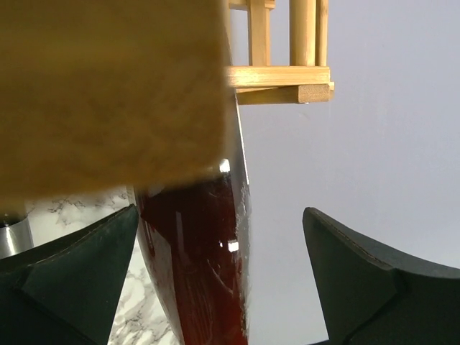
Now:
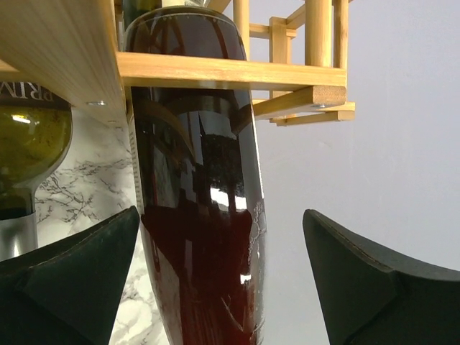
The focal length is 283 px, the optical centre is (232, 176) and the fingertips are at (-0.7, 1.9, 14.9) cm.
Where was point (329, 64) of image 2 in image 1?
[313, 61]
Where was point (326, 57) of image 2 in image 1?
[310, 55]
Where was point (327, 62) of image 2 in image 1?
[311, 60]
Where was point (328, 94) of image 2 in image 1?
[313, 93]
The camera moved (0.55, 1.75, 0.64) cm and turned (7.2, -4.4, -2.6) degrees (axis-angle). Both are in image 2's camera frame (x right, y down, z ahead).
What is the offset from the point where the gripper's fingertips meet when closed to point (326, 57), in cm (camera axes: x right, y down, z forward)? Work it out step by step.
Same point in image 1: (310, 55)
Lens distortion: small
Without the rotation = (310, 55) rotated by (-7.2, 4.4, 2.6) degrees = (335, 97)
Disparity in y = 97 - 57 = 40 px
Pixels from centre = 97 - 176 = -79 px
Depth = (focal length × move down - pixels from centre × move ahead) / disparity = (283 × 1.75 - (-79) × 0.64) / 40 = (495.25 - (-50.56)) / 40 = 545.81 / 40 = 13.6 cm
Right of the camera = (x - centre x) × depth / focal length = (326 - 232) × 13.6 / 283 = 4.5 cm
Down from the camera = (y - centre y) × depth / focal length = (57 - 176) × 13.6 / 283 = -5.7 cm
Offset = (right, down, depth) - fingertips = (4.5, -5.7, 13.6) - (-0.7, 1.9, 14.9) = (5.2, -7.6, -1.3) cm
Between the fingers? no
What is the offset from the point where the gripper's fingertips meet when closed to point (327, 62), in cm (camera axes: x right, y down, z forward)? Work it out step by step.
Same point in image 1: (311, 60)
Lens distortion: small
Without the rotation = (311, 60) rotated by (-7.2, 4.4, 2.6) degrees = (336, 101)
Disparity in y = 101 - 62 = 39 px
Pixels from centre = 101 - 176 = -75 px
Depth = (focal length × move down - pixels from centre × move ahead) / disparity = (283 × 1.75 - (-75) × 0.64) / 39 = (495.25 - (-48)) / 39 = 543.25 / 39 = 13.9 cm
Right of the camera = (x - centre x) × depth / focal length = (327 - 232) × 13.9 / 283 = 4.7 cm
Down from the camera = (y - centre y) × depth / focal length = (62 - 176) × 13.9 / 283 = -5.6 cm
Offset = (right, down, depth) - fingertips = (4.7, -5.6, 13.9) - (-0.7, 1.9, 14.9) = (5.4, -7.5, -1.0) cm
Between the fingers? no
